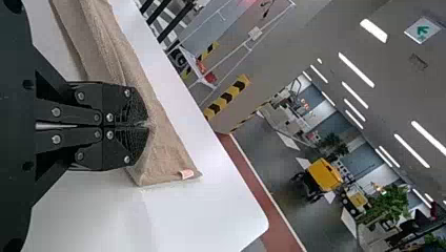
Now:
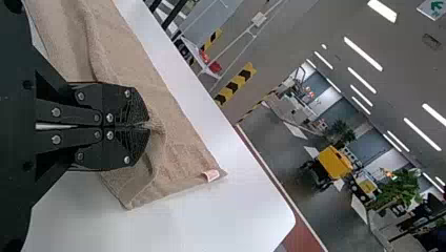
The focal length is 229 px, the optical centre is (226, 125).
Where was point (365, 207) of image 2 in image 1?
[355, 221]
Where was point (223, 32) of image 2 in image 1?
[219, 44]
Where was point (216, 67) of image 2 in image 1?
[211, 77]
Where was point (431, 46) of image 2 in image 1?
[418, 67]
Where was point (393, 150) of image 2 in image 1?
[385, 165]
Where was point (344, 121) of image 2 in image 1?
[337, 134]
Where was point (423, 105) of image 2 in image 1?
[412, 122]
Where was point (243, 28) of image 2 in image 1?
[240, 42]
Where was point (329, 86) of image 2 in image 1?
[324, 99]
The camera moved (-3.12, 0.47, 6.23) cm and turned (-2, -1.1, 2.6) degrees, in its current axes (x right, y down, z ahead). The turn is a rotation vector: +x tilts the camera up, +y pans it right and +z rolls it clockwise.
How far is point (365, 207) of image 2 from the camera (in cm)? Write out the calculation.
In image 1: (355, 221)
Lens distortion: small
With the camera's turn undone = (355, 221) rotated by (2, 1.1, -2.6) degrees = (363, 207)
Parallax in x = 363 − 365 = -2 px, too small to triangulate
Estimated depth ≈ 695.5 cm
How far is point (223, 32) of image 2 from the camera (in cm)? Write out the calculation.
In image 1: (219, 44)
Lens distortion: small
With the camera's turn undone = (219, 44) rotated by (2, 1.1, -2.6) degrees = (219, 35)
Parallax in x = 219 − 223 = -4 px, too small to triangulate
Estimated depth ≈ 255.7 cm
